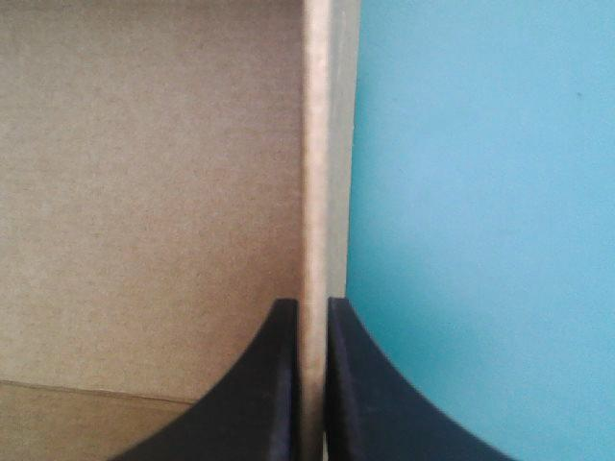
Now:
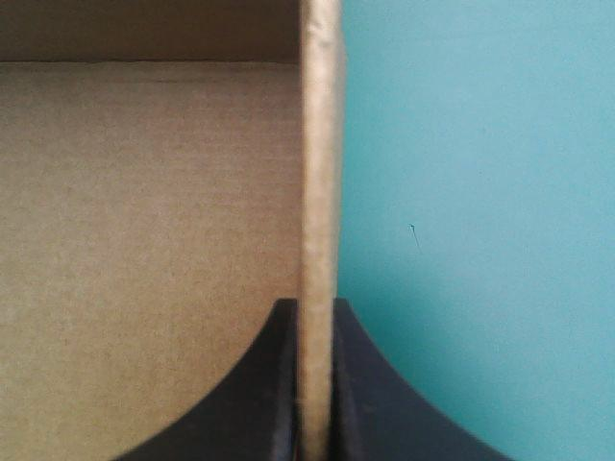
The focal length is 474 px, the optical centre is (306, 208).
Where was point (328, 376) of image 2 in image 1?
moved
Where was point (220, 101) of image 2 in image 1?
out of view
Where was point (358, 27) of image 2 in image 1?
out of view
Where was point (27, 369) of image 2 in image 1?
out of view
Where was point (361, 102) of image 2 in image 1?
out of view
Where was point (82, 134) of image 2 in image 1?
out of view
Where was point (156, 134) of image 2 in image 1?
out of view
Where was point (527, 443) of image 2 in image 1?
out of view
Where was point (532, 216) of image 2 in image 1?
out of view
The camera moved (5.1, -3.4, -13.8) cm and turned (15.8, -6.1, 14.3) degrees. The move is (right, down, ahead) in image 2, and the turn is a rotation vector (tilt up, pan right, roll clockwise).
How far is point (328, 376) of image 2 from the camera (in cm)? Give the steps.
Same point in image 1: it moved, so can't triangulate
Depth by eye ≈ 8.5 cm
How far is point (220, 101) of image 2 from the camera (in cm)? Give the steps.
Same point in image 1: out of view, so can't triangulate
Depth by eye ≈ 17.2 cm
